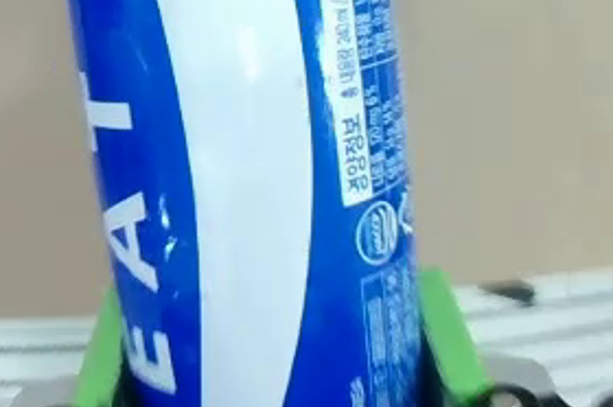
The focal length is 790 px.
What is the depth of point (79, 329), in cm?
57.2
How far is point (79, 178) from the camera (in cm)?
40.8
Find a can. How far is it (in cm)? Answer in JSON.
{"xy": [235, 36], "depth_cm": 10.0}
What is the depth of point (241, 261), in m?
0.105
